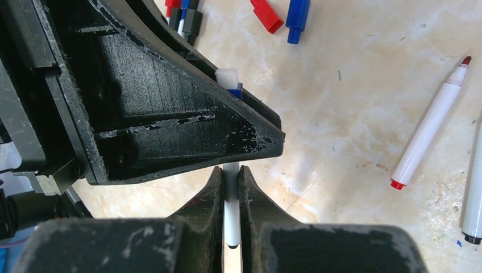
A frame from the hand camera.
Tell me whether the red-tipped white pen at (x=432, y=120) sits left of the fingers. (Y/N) N
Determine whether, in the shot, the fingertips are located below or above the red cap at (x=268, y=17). In the shot, the fingertips are below the red cap at (x=268, y=17).
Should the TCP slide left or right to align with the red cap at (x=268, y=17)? Easy: right.
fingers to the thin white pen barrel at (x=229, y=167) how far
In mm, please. Around 23 millimetres to the thin white pen barrel at (x=229, y=167).
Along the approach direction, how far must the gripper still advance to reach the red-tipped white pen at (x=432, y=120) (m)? About 0.024 metres, forward only.
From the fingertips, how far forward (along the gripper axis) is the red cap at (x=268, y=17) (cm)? That'd be 12.2 centimetres.
